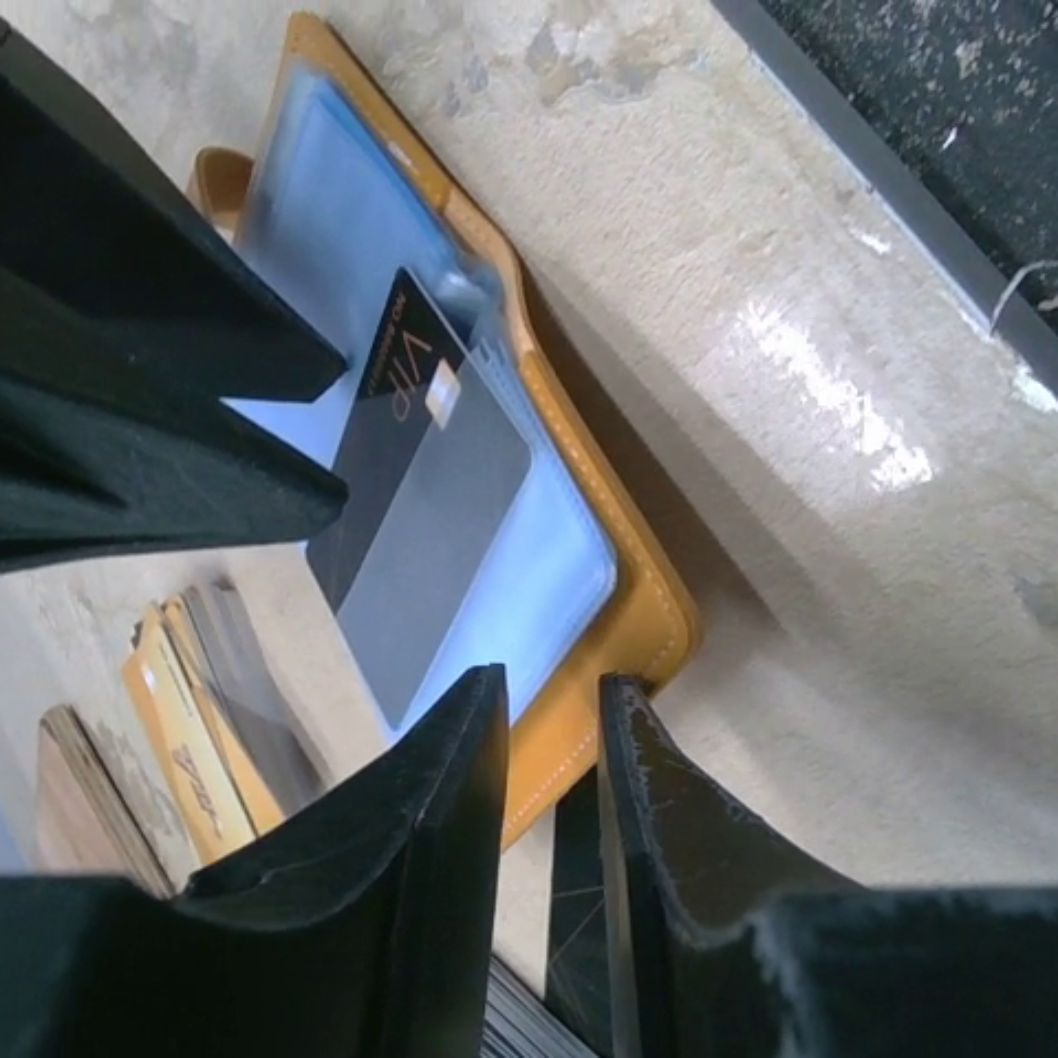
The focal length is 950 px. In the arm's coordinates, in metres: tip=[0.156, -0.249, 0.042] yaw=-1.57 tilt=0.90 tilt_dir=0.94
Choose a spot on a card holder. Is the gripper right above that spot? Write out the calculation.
Card holder: pixel (642, 638)
Where the gripper would land: (686, 627)
Gap right in the image ~ 0.008 m (measured in the arm's xy plane; from this camera angle, the point appears left of the landing spot)
Gap up in the image ~ 0.008 m
Image right, in the arm's axes = (cos(yaw), sin(yaw)) = (cos(-1.57), sin(-1.57)) = (0.001, -1.000)
Image up, in the arm's axes = (-sin(yaw), cos(yaw)) = (1.000, 0.001)
Move = gap right * image right + gap up * image up = 0.008 * (0.001, -1.000) + 0.008 * (1.000, 0.001) = (0.008, -0.008) m
Goal = tip + move = (0.156, -0.249) + (0.008, -0.008) = (0.164, -0.257) m
Length of the move = sqrt(0.008**2 + (-0.008)**2) = 0.011 m
Lined up (within 0.02 m)? 0.011 < 0.02, so yes
